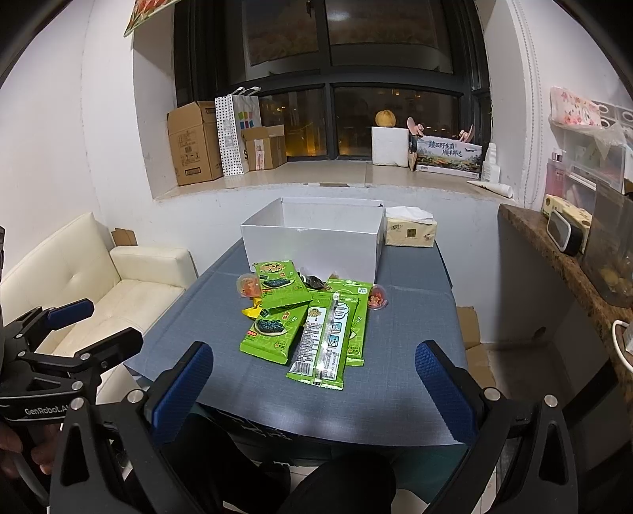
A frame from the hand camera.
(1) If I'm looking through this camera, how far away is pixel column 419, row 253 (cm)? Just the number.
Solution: 58.0
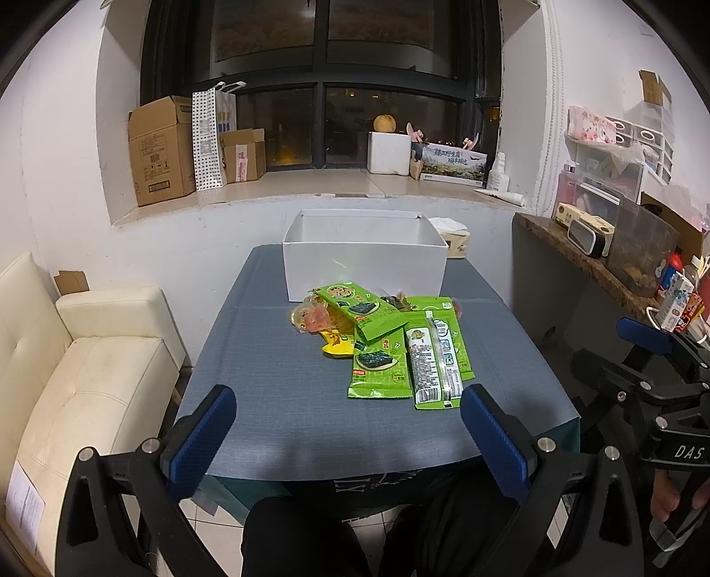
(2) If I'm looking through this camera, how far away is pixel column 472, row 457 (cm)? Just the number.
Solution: 26.9
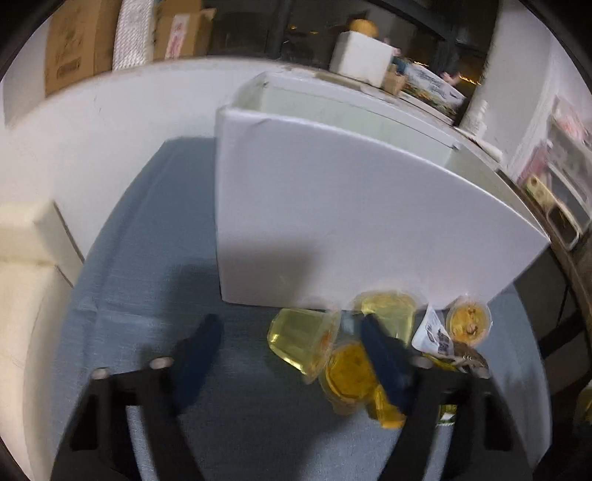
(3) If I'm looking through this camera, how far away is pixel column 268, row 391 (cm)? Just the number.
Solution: 11.5
